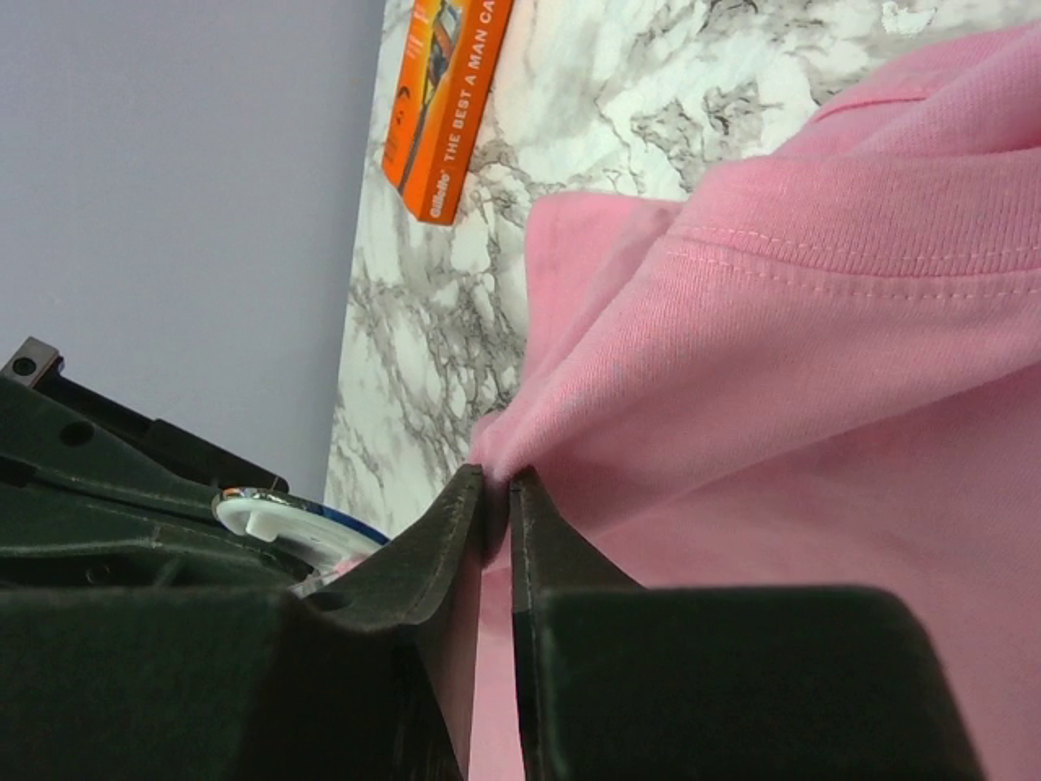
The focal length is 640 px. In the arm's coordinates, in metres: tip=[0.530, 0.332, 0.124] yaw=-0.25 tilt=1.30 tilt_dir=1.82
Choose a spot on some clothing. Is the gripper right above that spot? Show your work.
Clothing: pixel (781, 326)
Going straight down, the gripper lands at: (764, 476)
Gap right in the picture ≈ 0.056 m
Gap up in the picture ≈ 0.028 m
Picture right, in the arm's axes = (cos(yaw), sin(yaw)) = (cos(-0.25), sin(-0.25)) = (0.969, -0.247)
Picture up, in the arm's axes = (-sin(yaw), cos(yaw)) = (0.247, 0.969)
Move = gap right * picture right + gap up * picture up = 0.056 * (0.969, -0.247) + 0.028 * (0.247, 0.969) = (0.061, 0.013) m
Goal = tip + move = (0.530, 0.332) + (0.061, 0.013) = (0.591, 0.345) m
Length of the move = sqrt(0.061^2 + 0.013^2) = 0.062 m
Lined up (within 0.02 m)? 0.062 >= 0.02, so no
